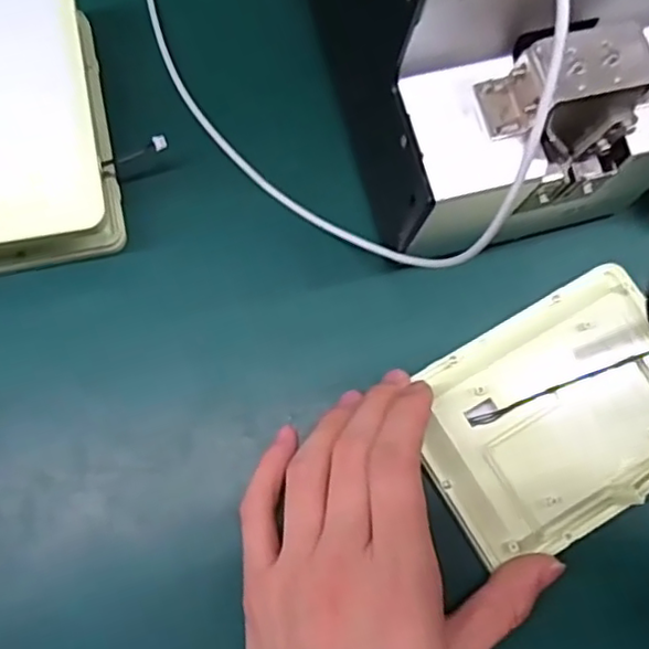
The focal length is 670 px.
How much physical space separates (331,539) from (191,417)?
3.61 inches

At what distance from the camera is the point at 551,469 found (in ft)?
1.01

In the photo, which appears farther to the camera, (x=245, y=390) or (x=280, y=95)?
(x=280, y=95)

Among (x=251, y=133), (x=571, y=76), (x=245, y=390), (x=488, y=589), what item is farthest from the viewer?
(x=251, y=133)

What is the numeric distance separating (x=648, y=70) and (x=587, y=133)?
2.9 centimetres

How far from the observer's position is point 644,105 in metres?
0.29

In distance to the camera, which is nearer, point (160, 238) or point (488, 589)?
point (488, 589)

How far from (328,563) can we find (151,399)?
0.376ft

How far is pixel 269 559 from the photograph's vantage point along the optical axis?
10.97 inches

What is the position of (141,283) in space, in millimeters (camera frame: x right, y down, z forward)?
(-91, -21, 327)

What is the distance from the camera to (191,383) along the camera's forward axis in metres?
0.32

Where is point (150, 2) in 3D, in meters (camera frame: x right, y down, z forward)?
(-0.094, -0.173, 0.361)

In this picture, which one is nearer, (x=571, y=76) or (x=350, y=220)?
(x=571, y=76)

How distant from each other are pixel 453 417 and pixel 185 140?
192 millimetres

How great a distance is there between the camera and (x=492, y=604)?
0.28m

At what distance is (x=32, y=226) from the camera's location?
28.6 cm

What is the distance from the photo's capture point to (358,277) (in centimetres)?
33.9

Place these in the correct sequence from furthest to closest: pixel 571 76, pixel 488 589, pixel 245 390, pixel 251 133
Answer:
pixel 251 133 → pixel 245 390 → pixel 488 589 → pixel 571 76

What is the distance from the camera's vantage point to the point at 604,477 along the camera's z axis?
310 millimetres

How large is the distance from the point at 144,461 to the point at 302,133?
187 mm

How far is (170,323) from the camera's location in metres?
0.32

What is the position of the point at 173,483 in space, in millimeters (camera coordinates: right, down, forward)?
(-70, 74, 304)

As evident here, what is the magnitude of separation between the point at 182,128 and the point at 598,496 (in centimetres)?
26.9
